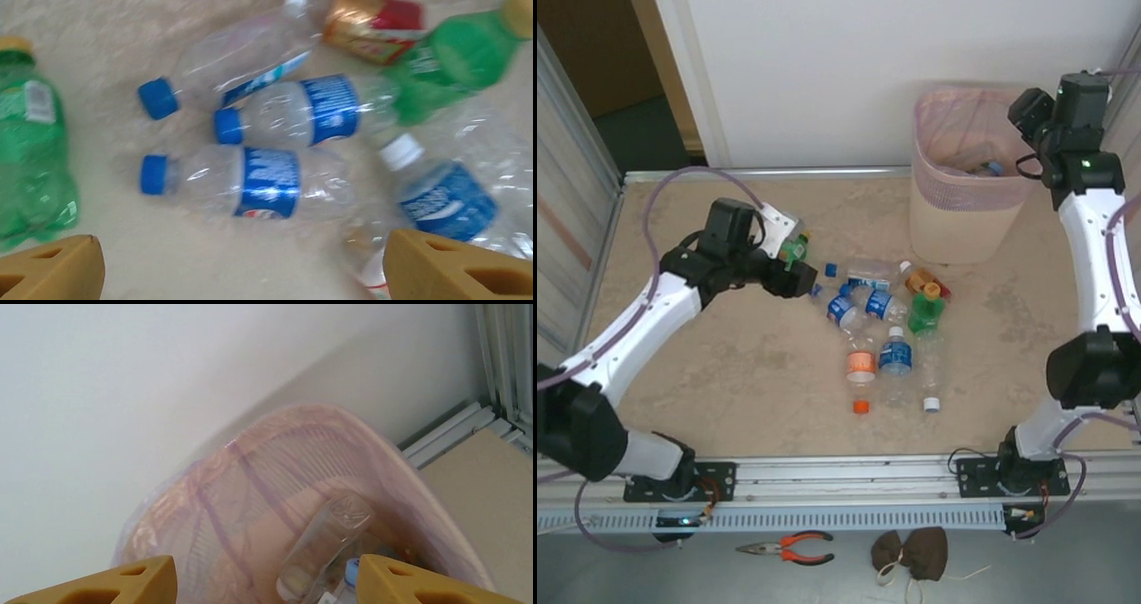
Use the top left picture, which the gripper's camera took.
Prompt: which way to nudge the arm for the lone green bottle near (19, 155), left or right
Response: Left.

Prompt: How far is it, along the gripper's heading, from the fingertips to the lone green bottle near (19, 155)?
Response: 12.2cm.

